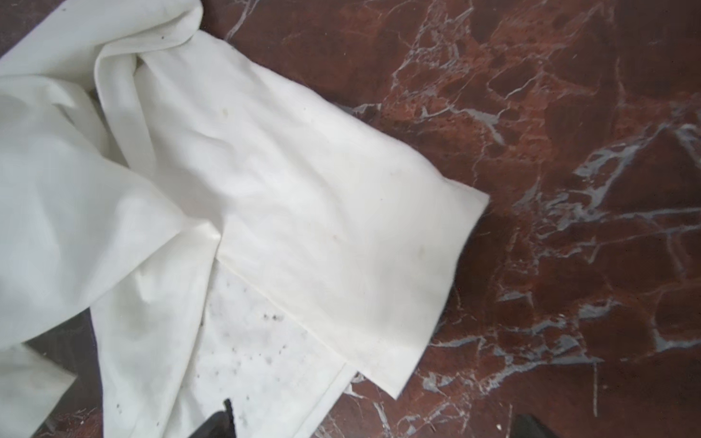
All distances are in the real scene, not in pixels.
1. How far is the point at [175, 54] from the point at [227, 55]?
1.7 inches
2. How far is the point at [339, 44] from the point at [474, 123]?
4.4 inches
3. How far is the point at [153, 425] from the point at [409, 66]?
10.4 inches
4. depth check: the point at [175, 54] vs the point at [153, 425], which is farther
The point at [175, 54]
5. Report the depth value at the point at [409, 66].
8.3 inches
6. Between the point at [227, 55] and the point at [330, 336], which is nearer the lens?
The point at [330, 336]
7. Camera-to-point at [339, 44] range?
9.2 inches
